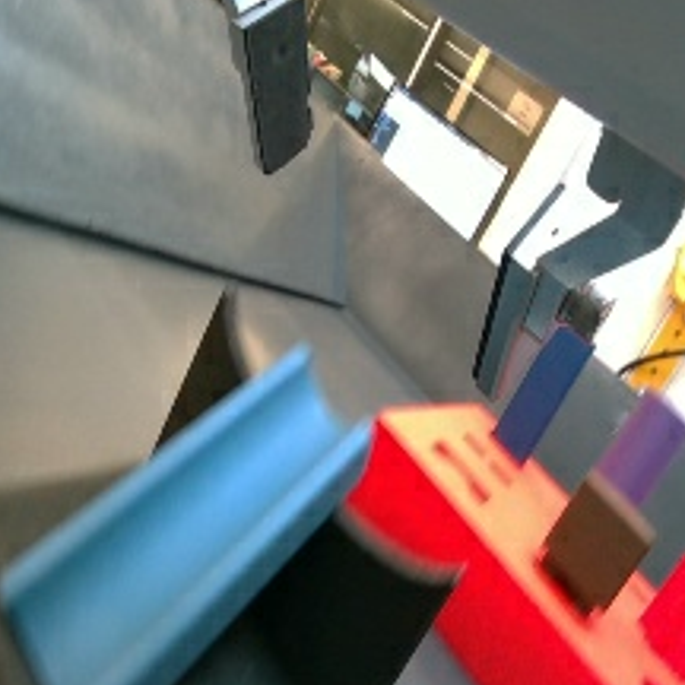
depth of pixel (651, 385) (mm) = 547
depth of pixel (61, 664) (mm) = 125
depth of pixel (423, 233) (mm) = 632
